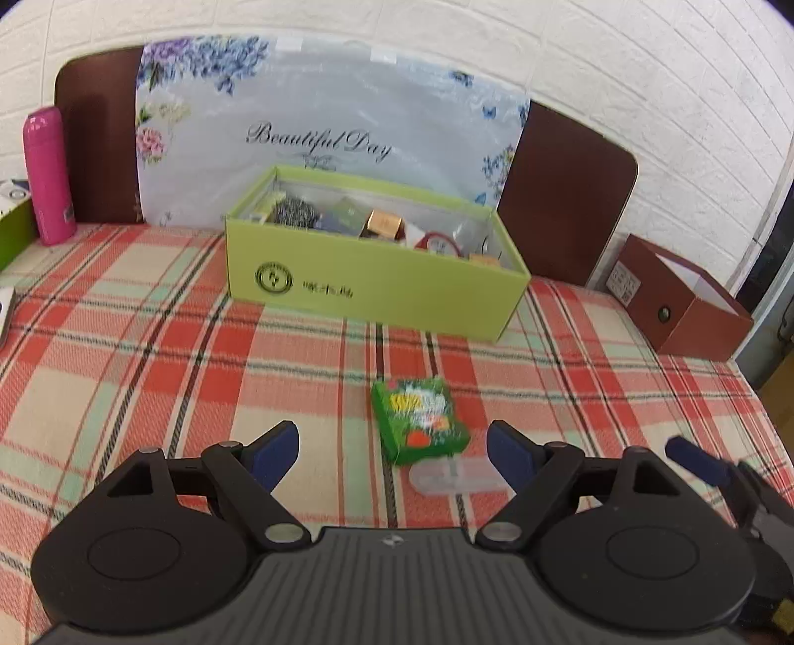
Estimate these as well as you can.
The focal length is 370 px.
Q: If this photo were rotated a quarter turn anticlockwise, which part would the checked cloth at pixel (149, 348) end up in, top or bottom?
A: Bottom.
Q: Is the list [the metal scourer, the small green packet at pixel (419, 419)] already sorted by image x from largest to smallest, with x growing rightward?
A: No.
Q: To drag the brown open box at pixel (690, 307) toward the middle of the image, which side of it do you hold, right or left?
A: Left.
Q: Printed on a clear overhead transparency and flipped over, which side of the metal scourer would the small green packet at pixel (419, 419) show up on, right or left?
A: Left.
